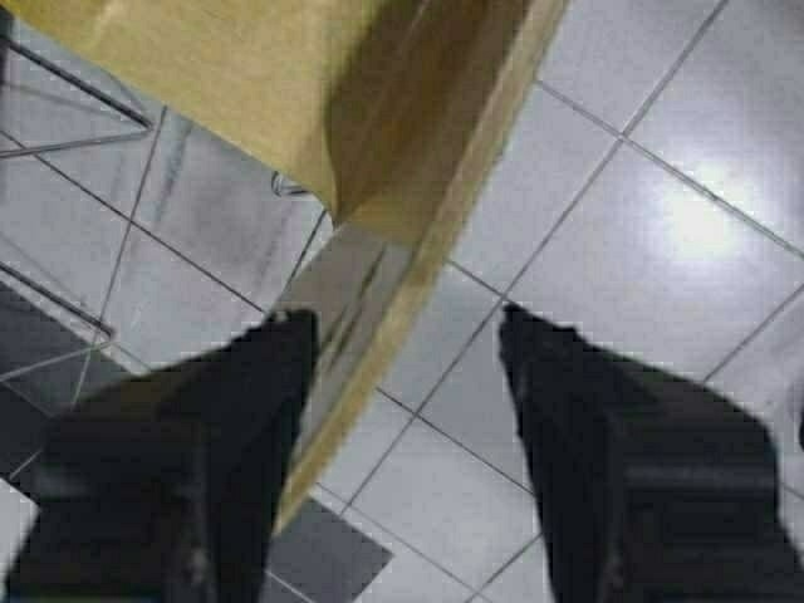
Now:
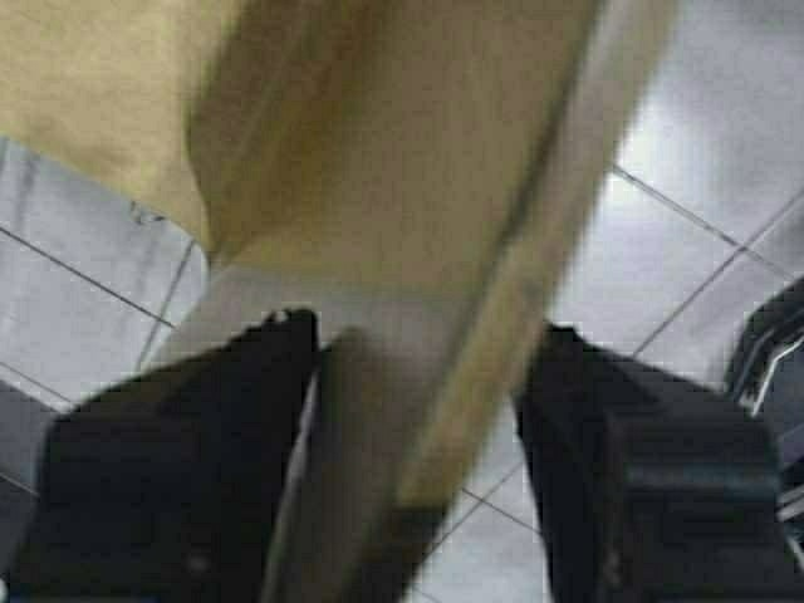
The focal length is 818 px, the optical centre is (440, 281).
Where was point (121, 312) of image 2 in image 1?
[240, 311]
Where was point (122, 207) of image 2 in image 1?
[249, 212]
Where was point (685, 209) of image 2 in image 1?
[766, 229]
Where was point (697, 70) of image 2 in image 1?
[779, 96]
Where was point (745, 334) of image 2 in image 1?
out of view
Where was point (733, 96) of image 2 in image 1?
out of view
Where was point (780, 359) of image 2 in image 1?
out of view
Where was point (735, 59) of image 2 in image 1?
out of view
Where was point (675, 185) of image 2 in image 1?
[756, 205]
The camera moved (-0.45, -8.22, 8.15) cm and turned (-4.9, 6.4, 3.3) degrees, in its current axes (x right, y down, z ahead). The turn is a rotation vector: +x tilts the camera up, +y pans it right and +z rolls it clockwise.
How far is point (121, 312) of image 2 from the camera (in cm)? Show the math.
Match in image 1: (240, 311)
Lens distortion: small
Corrected for the turn = (240, 311) rotated by (4.9, -6.4, -3.3) degrees = (140, 255)
Disparity in y = 255 - 312 = -57 px
Pixels from centre = 255 - 281 = -26 px
Depth = (focal length * move down - pixels from centre * move ahead) / disparity = (818 * (-8.22) - (-26) * 8.15) / (-57) = (-6723.96 - (-211.9)) / (-57) = -6512.06 / (-57) = 114.2 cm
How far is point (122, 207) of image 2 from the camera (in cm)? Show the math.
Match in image 1: (249, 212)
Lens distortion: small
Corrected for the turn = (249, 212) rotated by (4.9, -6.4, -3.3) degrees = (141, 152)
Disparity in y = 152 - 207 = -55 px
Pixels from centre = 152 - 281 = -129 px
Depth = (focal length * move down - pixels from centre * move ahead) / disparity = (818 * (-8.22) - (-129) * 8.15) / (-55) = (-6723.96 - (-1051.35)) / (-55) = -5672.61 / (-55) = 103.1 cm
